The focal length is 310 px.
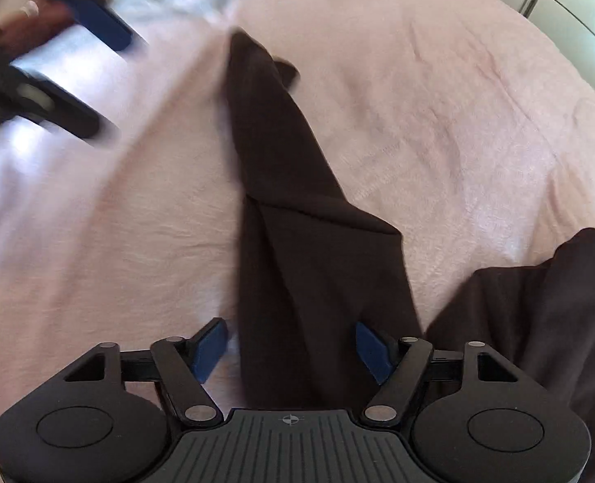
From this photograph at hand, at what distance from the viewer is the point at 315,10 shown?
288mm

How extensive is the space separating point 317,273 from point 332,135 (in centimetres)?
11.1

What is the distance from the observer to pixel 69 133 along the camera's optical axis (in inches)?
7.02

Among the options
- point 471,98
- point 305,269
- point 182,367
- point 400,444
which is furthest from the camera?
point 471,98

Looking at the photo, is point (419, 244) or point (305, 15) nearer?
point (419, 244)

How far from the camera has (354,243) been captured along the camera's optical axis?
15.3cm

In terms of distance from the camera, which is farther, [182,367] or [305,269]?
[305,269]

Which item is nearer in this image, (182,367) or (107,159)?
(182,367)

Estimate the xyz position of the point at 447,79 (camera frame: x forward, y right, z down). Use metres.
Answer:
(0.269, 0.162, -0.177)

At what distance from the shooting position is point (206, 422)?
0.173 ft

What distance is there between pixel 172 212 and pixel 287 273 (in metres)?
0.079

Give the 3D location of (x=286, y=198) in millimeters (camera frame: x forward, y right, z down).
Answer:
(157, -6, -22)

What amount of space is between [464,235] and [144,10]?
1.346 ft

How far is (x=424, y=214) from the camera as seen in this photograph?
202 mm

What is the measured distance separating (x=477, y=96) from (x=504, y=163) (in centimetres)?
9.0

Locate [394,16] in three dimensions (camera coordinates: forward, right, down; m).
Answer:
(0.317, 0.132, -0.307)

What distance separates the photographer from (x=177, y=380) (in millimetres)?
68

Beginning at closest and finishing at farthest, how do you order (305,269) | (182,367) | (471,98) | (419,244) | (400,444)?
(400,444) < (182,367) < (305,269) < (419,244) < (471,98)

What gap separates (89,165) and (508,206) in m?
0.330

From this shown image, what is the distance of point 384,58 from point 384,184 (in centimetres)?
16.1

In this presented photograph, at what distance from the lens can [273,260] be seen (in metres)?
0.149

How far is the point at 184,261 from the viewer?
0.160 metres

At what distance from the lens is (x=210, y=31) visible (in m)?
0.244
